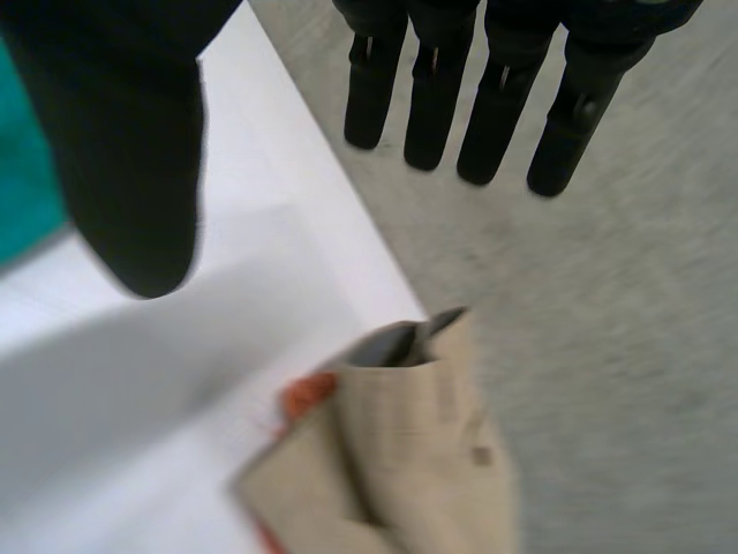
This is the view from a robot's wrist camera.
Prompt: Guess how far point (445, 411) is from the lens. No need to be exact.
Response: 278 millimeters

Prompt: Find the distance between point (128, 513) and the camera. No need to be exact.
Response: 255 millimeters

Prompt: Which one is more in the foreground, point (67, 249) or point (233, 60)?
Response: point (67, 249)

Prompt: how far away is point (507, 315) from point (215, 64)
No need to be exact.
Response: 501 millimeters

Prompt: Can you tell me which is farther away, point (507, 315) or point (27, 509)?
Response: point (507, 315)

